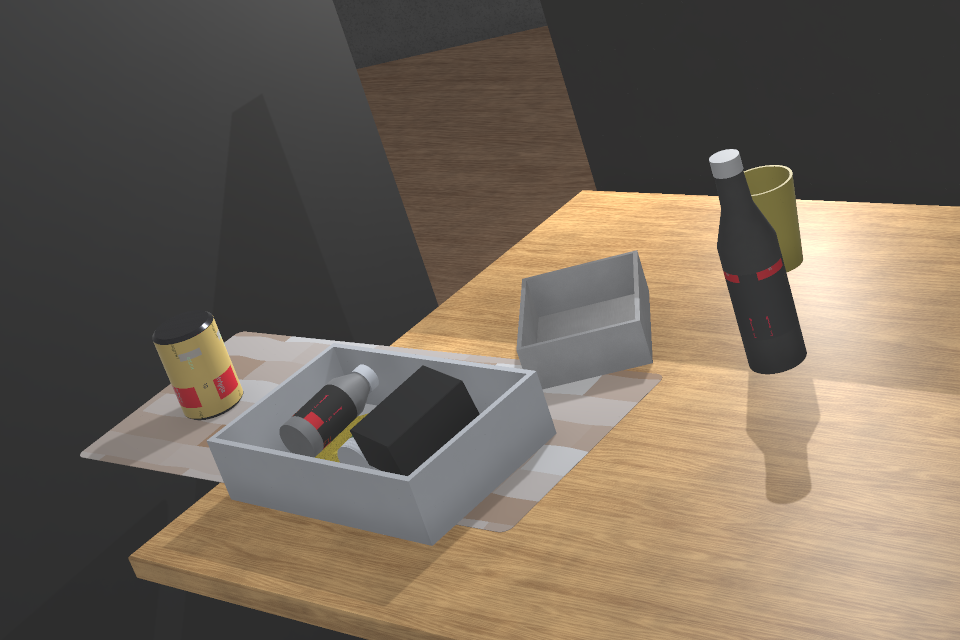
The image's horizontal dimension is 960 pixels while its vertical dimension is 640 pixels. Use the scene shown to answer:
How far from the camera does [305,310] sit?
2664 millimetres

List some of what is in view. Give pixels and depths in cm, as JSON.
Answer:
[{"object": "bottle", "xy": [328, 412], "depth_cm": 201.9}, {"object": "bin", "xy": [582, 311], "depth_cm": 220.5}]

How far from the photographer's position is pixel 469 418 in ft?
6.33

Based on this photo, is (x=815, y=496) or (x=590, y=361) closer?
(x=815, y=496)

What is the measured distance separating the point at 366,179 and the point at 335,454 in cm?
78.4

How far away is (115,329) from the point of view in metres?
2.43

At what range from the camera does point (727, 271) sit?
75.76 inches

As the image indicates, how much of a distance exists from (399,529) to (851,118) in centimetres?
75.8

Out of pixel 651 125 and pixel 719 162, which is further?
pixel 651 125

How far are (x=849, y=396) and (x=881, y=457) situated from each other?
0.12 metres

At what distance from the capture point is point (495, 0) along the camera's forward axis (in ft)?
18.44

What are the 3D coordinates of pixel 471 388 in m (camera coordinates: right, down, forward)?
(-0.009, 0.071, 2.024)

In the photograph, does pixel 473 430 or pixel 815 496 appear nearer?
pixel 815 496

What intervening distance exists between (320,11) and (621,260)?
2.253ft

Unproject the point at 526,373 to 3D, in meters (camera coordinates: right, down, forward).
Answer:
(0.047, 0.054, 1.953)

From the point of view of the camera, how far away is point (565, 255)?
93.01 inches

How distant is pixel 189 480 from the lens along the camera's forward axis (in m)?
2.54

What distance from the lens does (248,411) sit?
6.778ft
